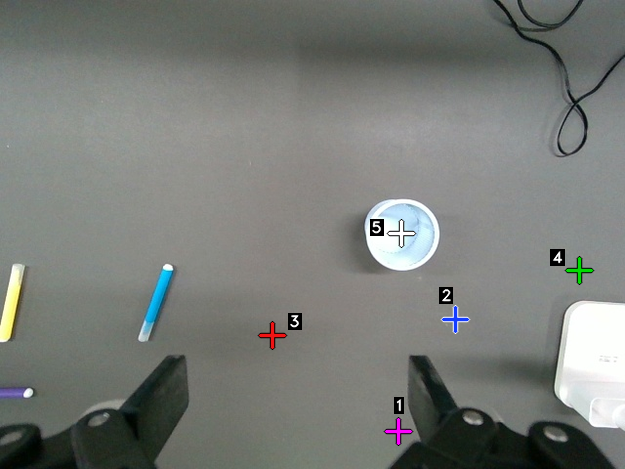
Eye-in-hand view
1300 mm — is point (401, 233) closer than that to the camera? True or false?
true
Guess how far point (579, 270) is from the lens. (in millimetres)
569
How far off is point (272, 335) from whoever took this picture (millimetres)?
600
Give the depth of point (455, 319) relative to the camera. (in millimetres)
586
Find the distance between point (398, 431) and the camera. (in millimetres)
613
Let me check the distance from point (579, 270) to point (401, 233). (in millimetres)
279
